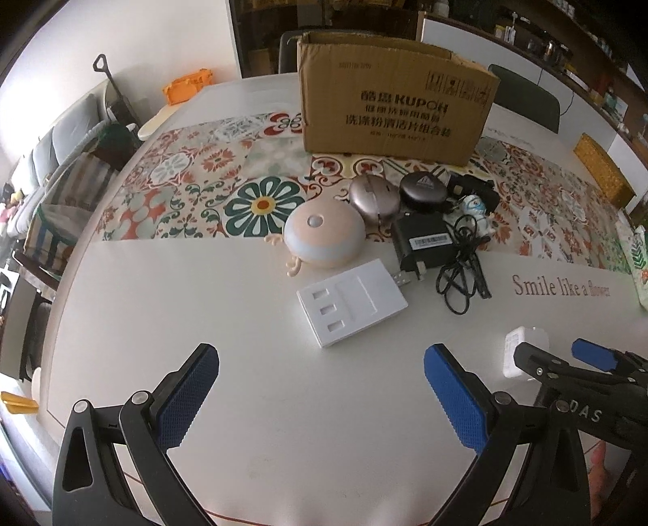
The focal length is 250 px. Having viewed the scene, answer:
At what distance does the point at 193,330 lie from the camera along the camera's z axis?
19.4 centimetres

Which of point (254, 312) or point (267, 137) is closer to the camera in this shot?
point (254, 312)

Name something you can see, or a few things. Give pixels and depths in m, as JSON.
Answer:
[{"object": "rose-gold case", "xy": [374, 196], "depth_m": 0.223}, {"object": "open cardboard box", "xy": [397, 109], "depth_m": 0.227}, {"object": "small figurine", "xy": [477, 211], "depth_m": 0.225}, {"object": "black case", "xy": [423, 186], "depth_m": 0.232}, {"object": "white flat multi-port block", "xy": [352, 301], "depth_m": 0.187}, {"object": "round peach lamp", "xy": [324, 235], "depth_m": 0.198}]

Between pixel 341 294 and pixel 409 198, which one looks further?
pixel 409 198

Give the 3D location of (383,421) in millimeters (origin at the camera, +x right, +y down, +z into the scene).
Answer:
(46, 109, 158)

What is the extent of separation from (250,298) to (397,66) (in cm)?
27.3

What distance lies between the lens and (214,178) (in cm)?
28.8

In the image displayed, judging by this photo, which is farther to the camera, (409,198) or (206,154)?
(206,154)

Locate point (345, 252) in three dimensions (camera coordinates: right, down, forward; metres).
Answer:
(0.020, -0.019, 0.202)

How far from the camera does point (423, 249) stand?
0.630 ft

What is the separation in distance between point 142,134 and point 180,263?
1.312 meters

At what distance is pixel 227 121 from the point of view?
0.373 m

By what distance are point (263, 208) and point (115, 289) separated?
0.200 metres

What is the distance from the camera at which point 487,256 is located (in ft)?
0.730

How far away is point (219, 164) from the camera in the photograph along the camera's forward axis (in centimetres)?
30.4

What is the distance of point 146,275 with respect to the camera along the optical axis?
0.221 meters

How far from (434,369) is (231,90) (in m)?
0.696

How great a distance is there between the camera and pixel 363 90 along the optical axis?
210 millimetres
